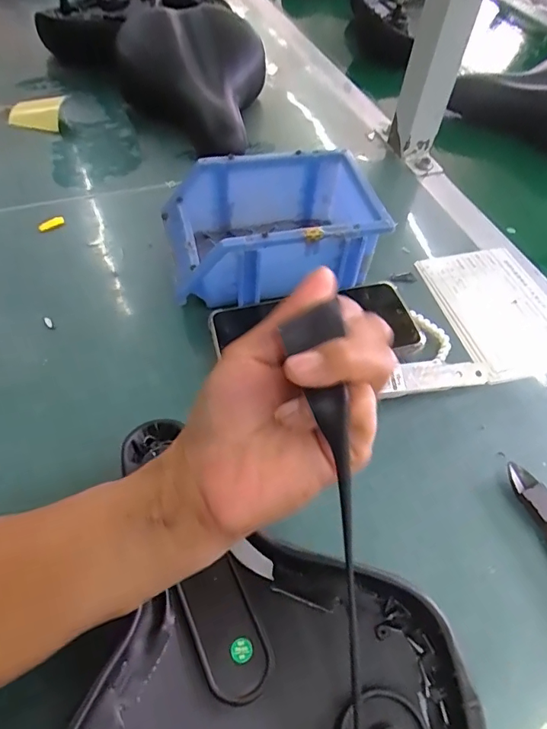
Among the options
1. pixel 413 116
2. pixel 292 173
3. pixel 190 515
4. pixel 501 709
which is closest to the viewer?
pixel 190 515

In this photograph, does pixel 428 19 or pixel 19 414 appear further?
pixel 428 19

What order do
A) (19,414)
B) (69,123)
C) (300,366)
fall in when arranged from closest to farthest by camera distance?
1. (300,366)
2. (19,414)
3. (69,123)

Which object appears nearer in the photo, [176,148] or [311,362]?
[311,362]

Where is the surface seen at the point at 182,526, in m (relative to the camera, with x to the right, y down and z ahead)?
(-0.039, 0.069, 0.201)

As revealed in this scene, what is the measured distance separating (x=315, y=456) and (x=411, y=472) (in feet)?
0.553

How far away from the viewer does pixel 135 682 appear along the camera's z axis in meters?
0.208

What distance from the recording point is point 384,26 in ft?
2.660

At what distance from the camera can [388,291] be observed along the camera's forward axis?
0.424 m

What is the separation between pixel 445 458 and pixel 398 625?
14.9 cm

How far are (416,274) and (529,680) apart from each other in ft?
1.096

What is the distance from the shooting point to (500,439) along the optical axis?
0.359 metres

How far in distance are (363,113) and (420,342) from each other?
422 millimetres

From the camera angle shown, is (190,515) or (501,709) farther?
(501,709)

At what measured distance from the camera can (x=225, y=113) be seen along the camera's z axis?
56.2 centimetres

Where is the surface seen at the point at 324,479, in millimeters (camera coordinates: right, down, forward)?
(21, 47, 194)

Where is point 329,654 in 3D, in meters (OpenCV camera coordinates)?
(0.027, 0.139, 0.227)

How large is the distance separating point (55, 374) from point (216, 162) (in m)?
0.230

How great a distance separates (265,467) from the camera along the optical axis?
0.195 metres

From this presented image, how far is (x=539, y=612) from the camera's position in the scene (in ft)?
0.929

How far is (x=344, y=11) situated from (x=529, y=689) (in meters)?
1.398

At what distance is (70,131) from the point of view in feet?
1.973

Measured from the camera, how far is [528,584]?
0.292 meters
